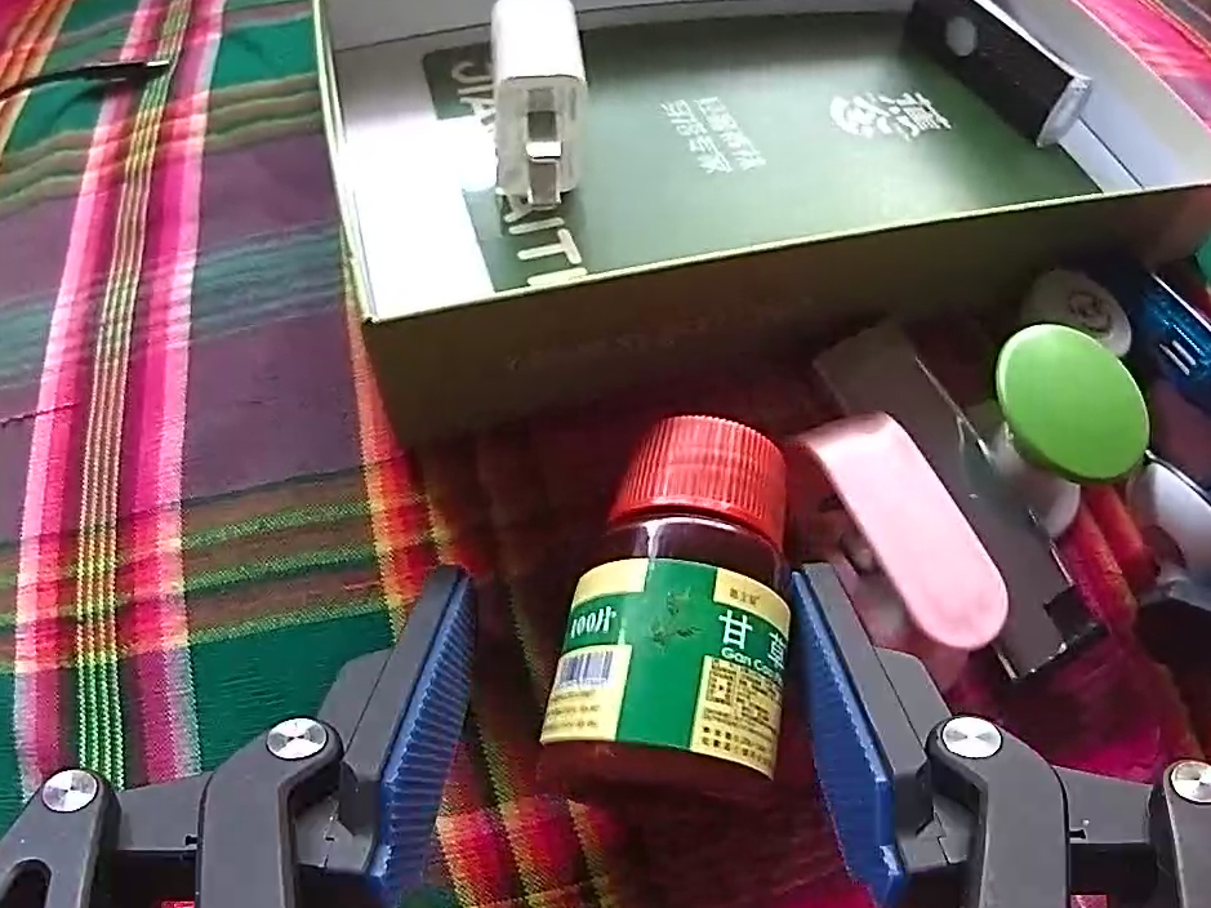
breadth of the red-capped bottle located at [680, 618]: 0.03 m.
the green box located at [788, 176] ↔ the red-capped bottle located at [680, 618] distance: 0.13 m.
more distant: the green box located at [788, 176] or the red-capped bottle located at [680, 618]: The green box.
